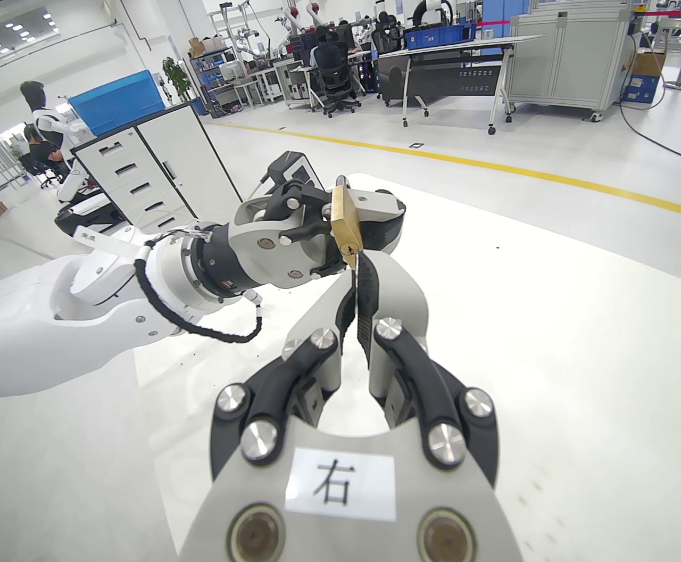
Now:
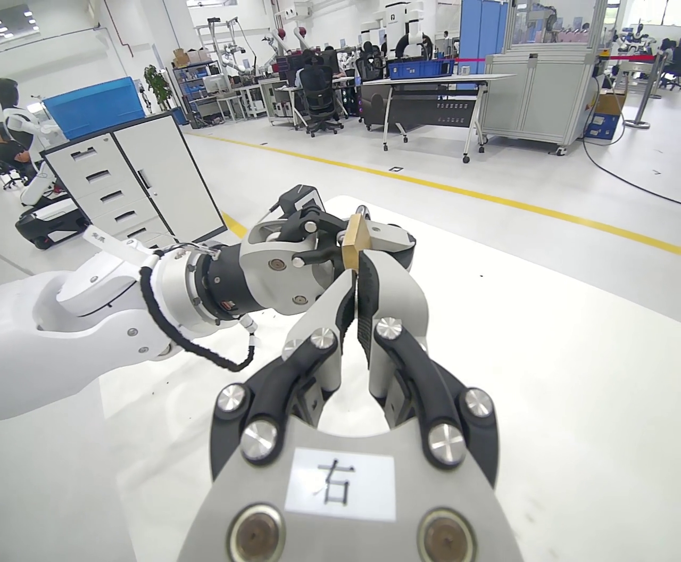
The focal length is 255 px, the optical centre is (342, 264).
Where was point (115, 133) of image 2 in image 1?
[138, 126]
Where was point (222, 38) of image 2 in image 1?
[235, 23]
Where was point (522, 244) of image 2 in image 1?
[552, 218]
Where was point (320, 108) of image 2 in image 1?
[336, 86]
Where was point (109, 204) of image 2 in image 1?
[138, 196]
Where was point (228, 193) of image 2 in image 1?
[248, 180]
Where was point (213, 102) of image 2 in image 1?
[230, 90]
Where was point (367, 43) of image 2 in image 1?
[382, 14]
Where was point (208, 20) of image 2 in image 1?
[221, 6]
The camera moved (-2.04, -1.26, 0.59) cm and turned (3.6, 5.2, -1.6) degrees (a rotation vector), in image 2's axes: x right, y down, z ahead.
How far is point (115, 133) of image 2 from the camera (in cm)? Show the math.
Same point in image 1: (138, 126)
Lens distortion: too large to triangulate
Depth ~ 136.3 cm
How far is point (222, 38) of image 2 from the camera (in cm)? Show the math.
Same point in image 1: (235, 23)
Lens distortion: too large to triangulate
Depth ~ 500.3 cm
